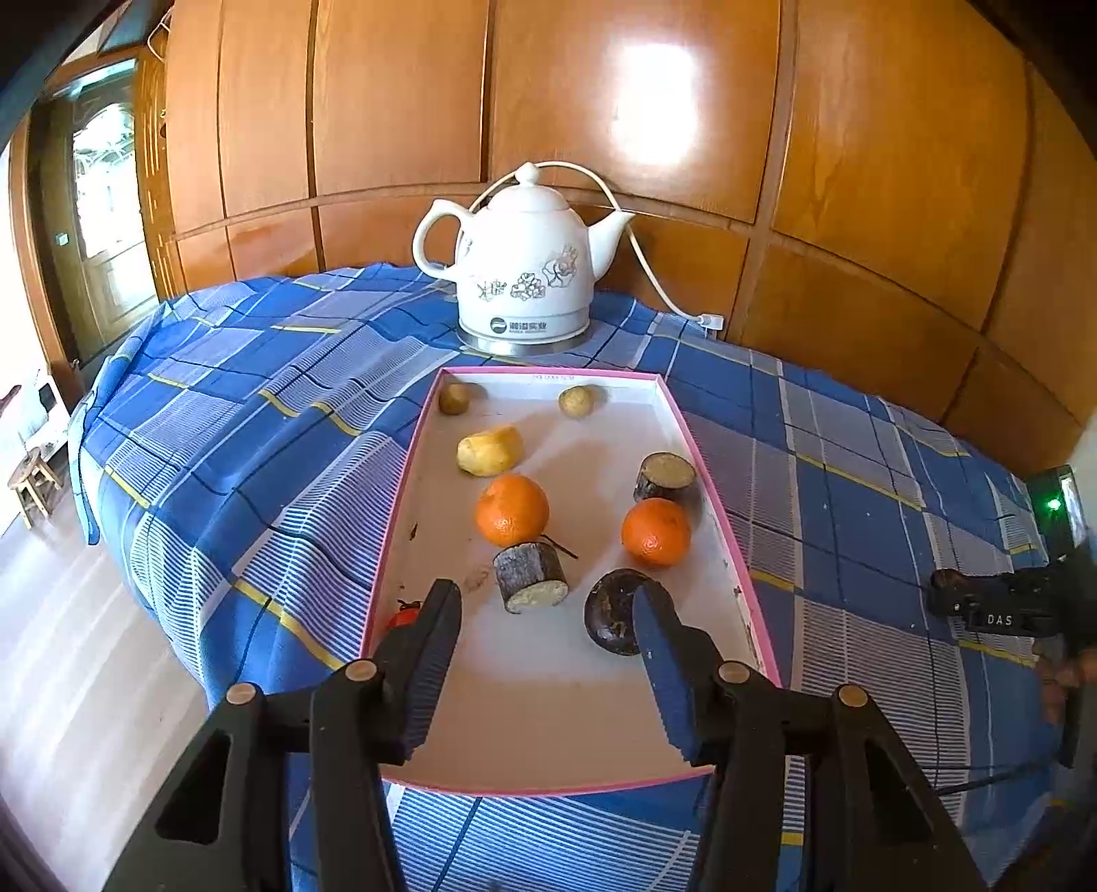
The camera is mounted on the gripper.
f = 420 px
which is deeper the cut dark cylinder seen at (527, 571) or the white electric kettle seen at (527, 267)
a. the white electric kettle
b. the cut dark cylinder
a
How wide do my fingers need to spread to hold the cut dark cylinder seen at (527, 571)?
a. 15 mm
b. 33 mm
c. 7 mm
b
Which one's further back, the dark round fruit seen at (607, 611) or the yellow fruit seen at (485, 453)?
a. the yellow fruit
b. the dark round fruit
a
